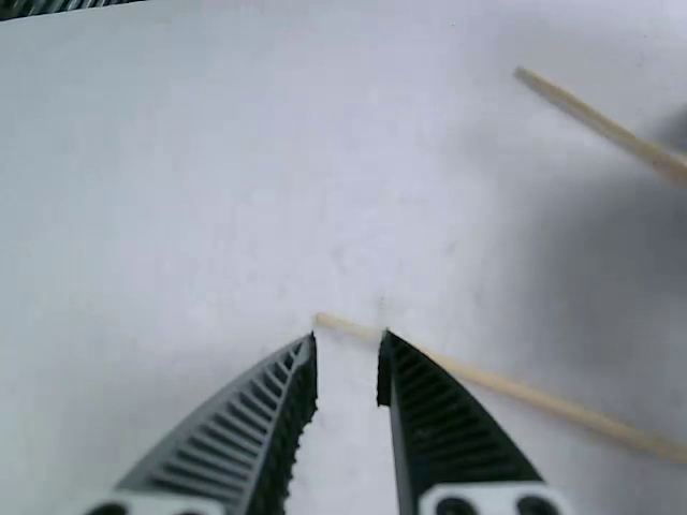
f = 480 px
Does the surface at (x=14, y=231) sit beyond the 20 cm mark from the camera? Answer yes or no. Answer: yes
How far does the camera sit from the surface at (x=544, y=246), in cm? Round it. Just the number. Answer: 23
Camera-to-surface at (x=56, y=358) range, in cm? Round it. Just the number. Answer: 23
Farther one, the surface at (x=443, y=50) or the surface at (x=592, y=306)? Answer: surface at (x=443, y=50)
Which has the larger depth value, the surface at (x=294, y=262) or the surface at (x=499, y=397)? Answer: surface at (x=294, y=262)
